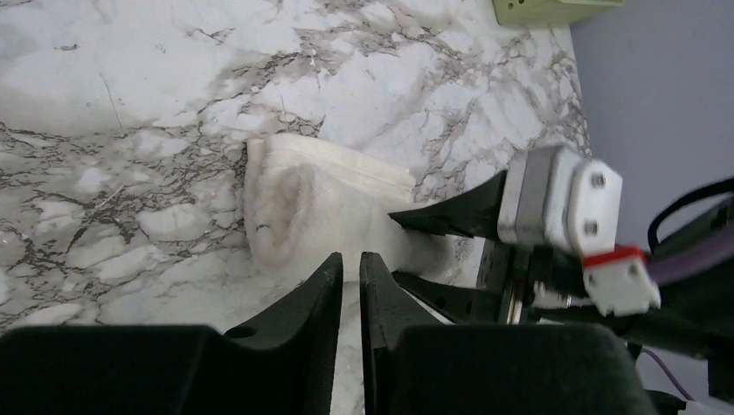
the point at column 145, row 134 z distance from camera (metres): 0.225
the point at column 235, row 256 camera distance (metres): 0.253
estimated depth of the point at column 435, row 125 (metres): 0.404
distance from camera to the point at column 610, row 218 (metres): 0.150
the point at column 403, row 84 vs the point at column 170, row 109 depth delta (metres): 0.141
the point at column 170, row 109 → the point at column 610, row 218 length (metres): 0.244
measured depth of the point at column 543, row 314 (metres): 0.220
